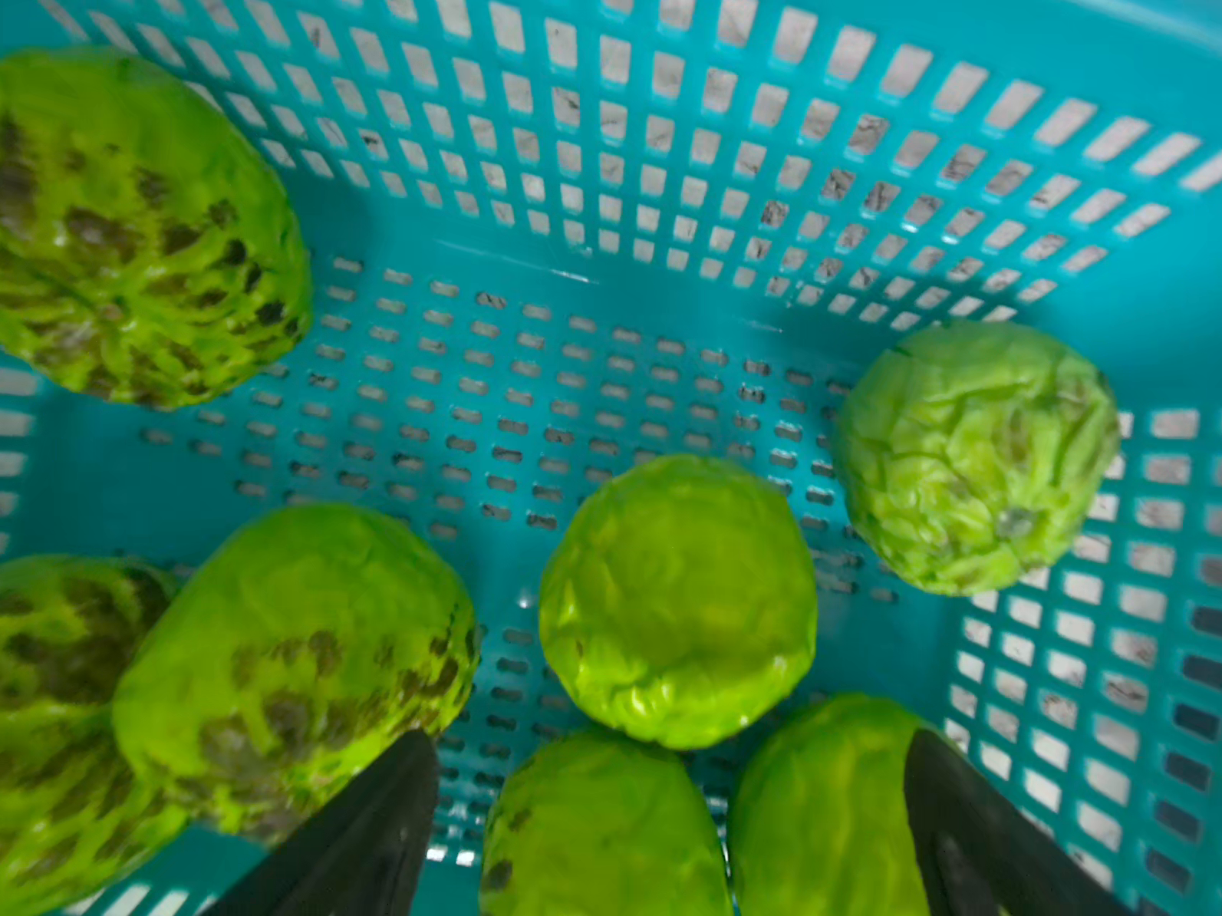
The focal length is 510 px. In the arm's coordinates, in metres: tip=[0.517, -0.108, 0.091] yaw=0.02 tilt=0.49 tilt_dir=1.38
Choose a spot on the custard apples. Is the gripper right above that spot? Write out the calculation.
Custard apples: at (677, 601)
Spot straight below the gripper: (650, 708)
Error right in the picture ≈ 0.006 m
Error up in the picture ≈ 0.022 m
Picture right, in the arm's axes = (cos(yaw), sin(yaw)) = (cos(0.02), sin(0.02)) = (1.000, 0.020)
Picture up, in the arm's axes = (-sin(yaw), cos(yaw)) = (-0.020, 1.000)
Move = error right × picture right + error up × picture up = 0.006 × (1.000, 0.020) + 0.022 × (-0.020, 1.000) = (0.006, 0.022) m
Goal = tip + move = (0.517, -0.108) + (0.006, 0.022) = (0.523, -0.086) m
Distance to move = √(0.006² + 0.022²) = 0.023 m
Lined up (within 0.02 m)? 0.023 ≥ 0.02, so no
